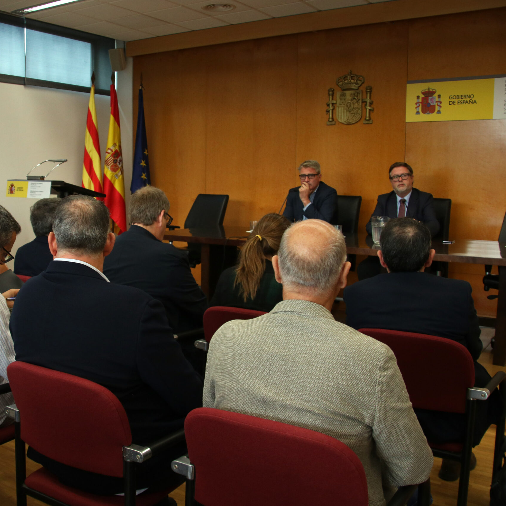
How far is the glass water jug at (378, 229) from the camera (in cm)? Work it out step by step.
Opposite edges: (379, 216), (379, 246)
True size ~ 21.4 cm
Size in the image = 246 - 216 = 30 px
Focal length ~ 560 px
Depth = focal length * true size / size in the image = 560 * 21.4 / 30 = 399.5 cm
